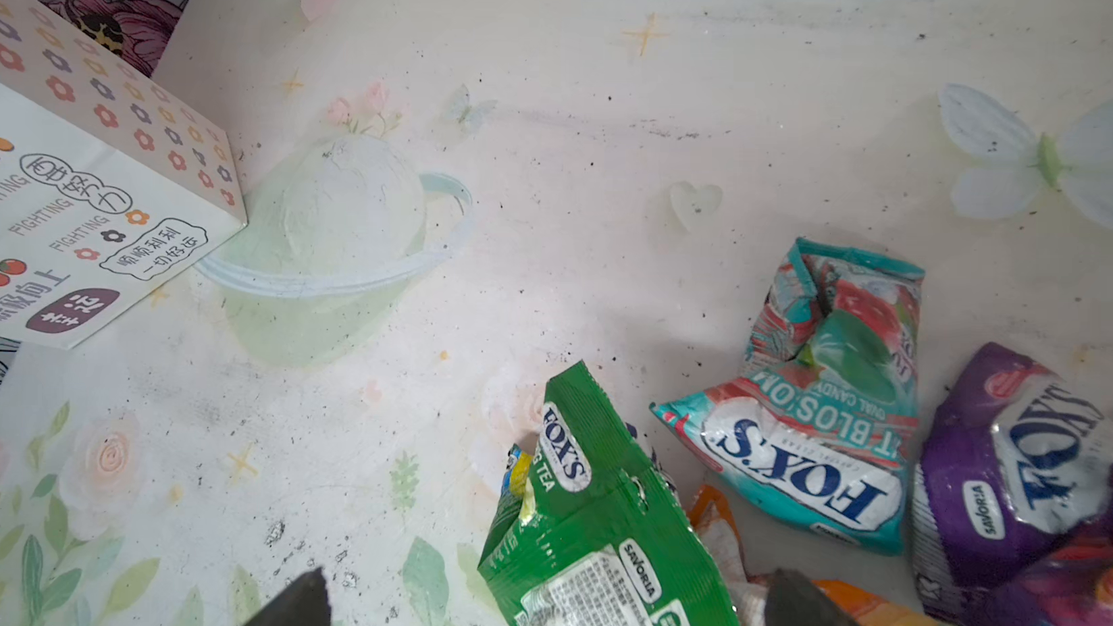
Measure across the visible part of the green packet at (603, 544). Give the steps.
Real size ≈ 9.5 cm
Endpoints: (497, 605), (679, 501)
Size in the image = √((679 - 497)² + (605 - 501)²) = 210 px
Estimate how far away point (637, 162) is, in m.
0.317
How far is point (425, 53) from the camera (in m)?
0.394
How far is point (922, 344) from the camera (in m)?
0.247
